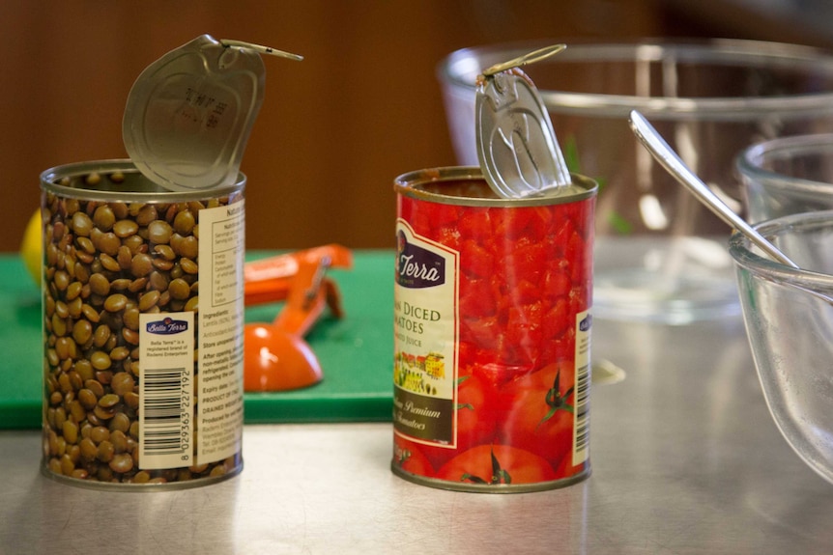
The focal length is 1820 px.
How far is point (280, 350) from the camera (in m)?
0.77
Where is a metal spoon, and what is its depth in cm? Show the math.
Position in the image: (698, 185)
Edge pixels: (630, 120), (798, 268)
Size in the image = sqrt((798 - 630)**2 + (268 - 120)**2) = 224 px
Physical size ~ 8.0 cm
Depth = focal length * physical size / size in the image = 1820 * 8.0 / 224 = 65.0 cm
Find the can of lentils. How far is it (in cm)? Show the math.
Position in the image: (139, 328)
Edge pixels: (128, 160), (148, 487)
Size in the image = sqrt((148 - 128)**2 + (487 - 160)**2) = 328 px
Physical size ~ 11.8 cm
Depth = focal length * physical size / size in the image = 1820 * 11.8 / 328 = 65.5 cm
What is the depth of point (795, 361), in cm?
63.6
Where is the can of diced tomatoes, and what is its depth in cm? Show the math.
Position in the image: (490, 335)
Edge pixels: (478, 170), (496, 491)
Size in the image = sqrt((496 - 478)**2 + (491 - 170)**2) = 322 px
Physical size ~ 11.6 cm
Depth = focal length * physical size / size in the image = 1820 * 11.6 / 322 = 65.6 cm
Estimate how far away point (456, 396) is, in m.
0.66
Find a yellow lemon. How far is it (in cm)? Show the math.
Position in the image: (32, 246)
Edge pixels: (35, 210), (35, 282)
Size in the image = 282 - 210 = 72 px
Physical size ~ 3.5 cm
Depth = focal length * physical size / size in the image = 1820 * 3.5 / 72 = 88.5 cm
